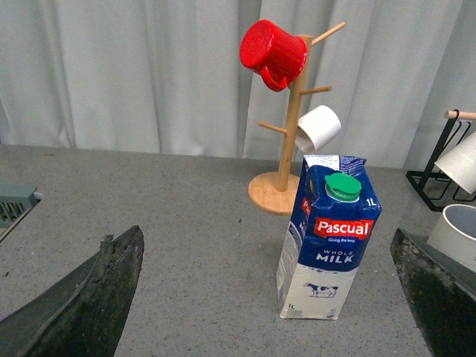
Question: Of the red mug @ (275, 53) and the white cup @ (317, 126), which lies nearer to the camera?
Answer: the red mug

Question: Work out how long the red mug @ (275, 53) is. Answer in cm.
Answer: about 9.3 centimeters

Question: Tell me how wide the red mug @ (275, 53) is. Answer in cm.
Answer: about 6.5 centimeters

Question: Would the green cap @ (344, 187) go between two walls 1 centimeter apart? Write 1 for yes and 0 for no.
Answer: 0

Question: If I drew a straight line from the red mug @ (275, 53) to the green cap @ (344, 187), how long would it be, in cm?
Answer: about 21.5 centimeters

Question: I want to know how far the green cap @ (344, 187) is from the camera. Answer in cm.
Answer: about 27.2 centimeters

